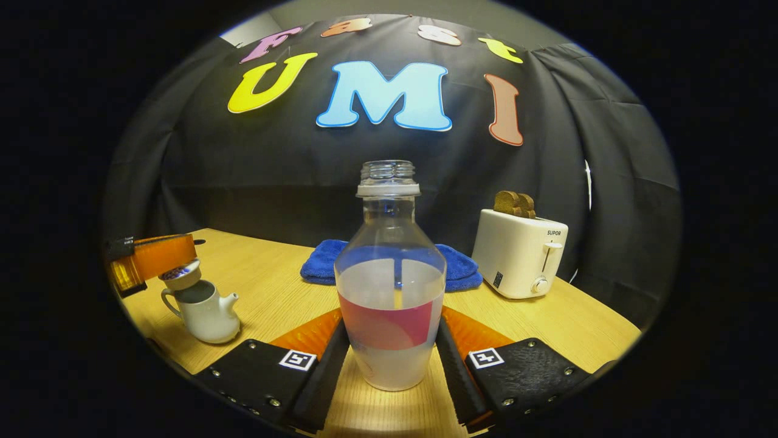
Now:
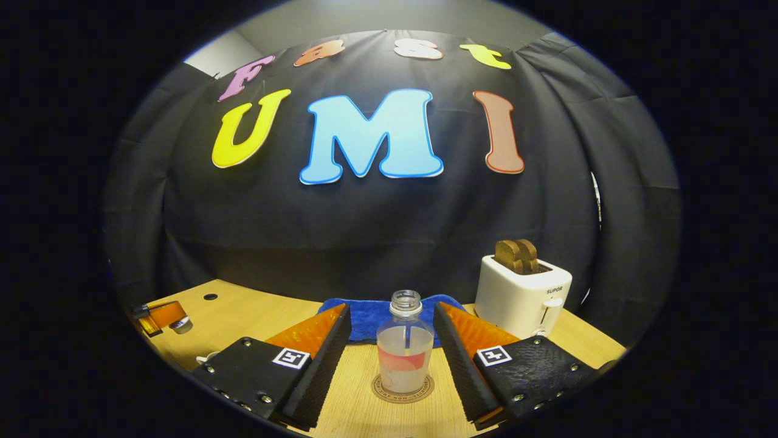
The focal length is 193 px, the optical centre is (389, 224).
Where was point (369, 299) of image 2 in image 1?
hidden
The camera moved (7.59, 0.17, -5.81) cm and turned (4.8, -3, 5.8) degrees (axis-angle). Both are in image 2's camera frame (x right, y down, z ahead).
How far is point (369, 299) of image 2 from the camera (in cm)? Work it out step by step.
Same point in image 1: hidden, so can't triangulate
Depth by eye: about 41.5 cm
